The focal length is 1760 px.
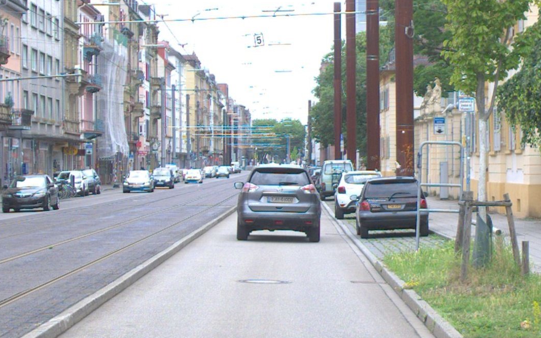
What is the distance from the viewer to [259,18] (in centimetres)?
6909

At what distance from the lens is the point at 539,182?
157 feet

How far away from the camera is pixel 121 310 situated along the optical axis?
19166 mm

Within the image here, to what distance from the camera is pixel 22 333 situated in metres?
15.2

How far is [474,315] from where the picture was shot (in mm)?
18572

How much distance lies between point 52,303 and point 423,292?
542 cm

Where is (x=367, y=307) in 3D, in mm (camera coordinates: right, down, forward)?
(1125, 1606, 20480)

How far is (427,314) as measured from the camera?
1995 centimetres

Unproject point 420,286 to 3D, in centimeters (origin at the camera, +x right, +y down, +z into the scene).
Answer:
(196, 152, 2297)

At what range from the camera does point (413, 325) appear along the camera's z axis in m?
18.5

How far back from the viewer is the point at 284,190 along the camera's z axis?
3728 cm

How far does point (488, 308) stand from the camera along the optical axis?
18.8 meters

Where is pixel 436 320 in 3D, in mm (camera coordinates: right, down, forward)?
(1729, 1567, 18414)
